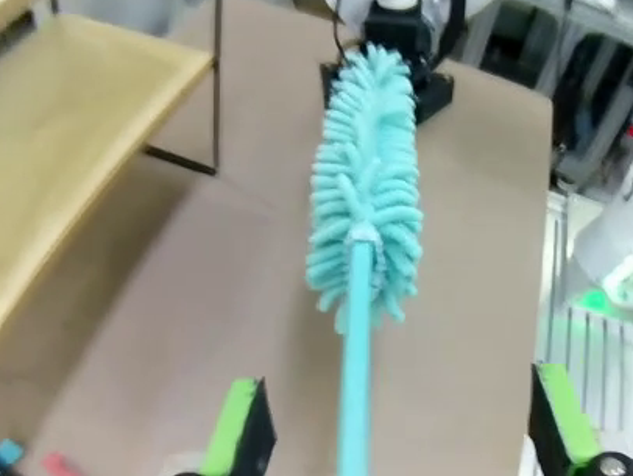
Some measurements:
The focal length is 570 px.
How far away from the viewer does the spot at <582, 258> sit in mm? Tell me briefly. It's about 811mm away.
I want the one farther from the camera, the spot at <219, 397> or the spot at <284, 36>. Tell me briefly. The spot at <284, 36>.
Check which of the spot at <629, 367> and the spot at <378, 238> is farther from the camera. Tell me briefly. It would be the spot at <629, 367>.
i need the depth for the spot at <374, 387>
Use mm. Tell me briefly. About 508mm.
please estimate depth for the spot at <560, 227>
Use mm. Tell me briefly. The spot at <560, 227> sits about 875mm away.
